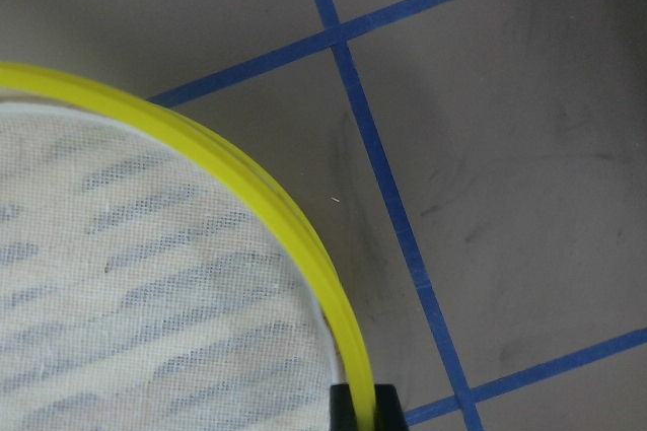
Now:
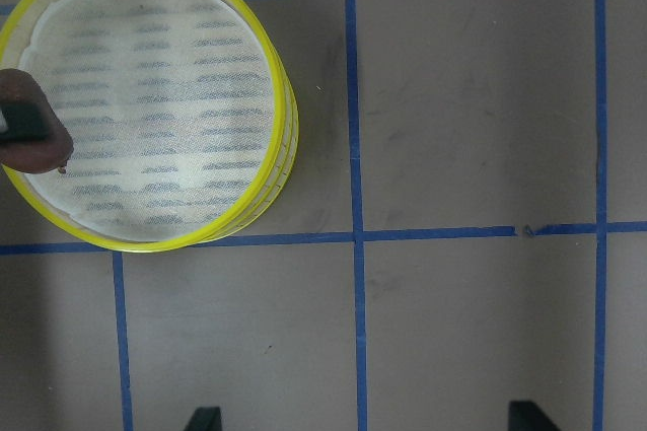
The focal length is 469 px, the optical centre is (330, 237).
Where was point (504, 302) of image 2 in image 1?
out of view
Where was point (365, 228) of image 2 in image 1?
[472, 384]
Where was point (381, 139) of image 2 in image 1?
[455, 245]
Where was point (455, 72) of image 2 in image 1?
[536, 110]
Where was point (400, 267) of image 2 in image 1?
[541, 424]
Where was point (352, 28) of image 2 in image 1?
[358, 95]
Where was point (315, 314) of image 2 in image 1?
out of view
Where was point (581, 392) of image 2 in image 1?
out of view
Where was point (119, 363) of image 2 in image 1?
out of view
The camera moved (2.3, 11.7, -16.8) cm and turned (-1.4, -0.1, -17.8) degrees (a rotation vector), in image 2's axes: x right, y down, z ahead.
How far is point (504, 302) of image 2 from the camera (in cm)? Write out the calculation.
Match in image 1: out of view, so can't triangulate
Depth by eye ≈ 46.7 cm
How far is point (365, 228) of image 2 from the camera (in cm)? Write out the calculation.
Match in image 1: (472, 384)
Lens distortion: small
Without the rotation = (472, 384) rotated by (1.4, 0.1, 17.8) degrees = (422, 408)
Shift in y = 408 - 228 = 180 px
Pixels from centre = 408 - 237 = 171 px
Depth = (focal length × move down - pixels from centre × move ahead) / shift = (469 × 11.7 - 171 × (-16.8)) / 180 = (5487.3 - (-2872.8)) / 180 = 8360.1 / 180 = 46.4 cm
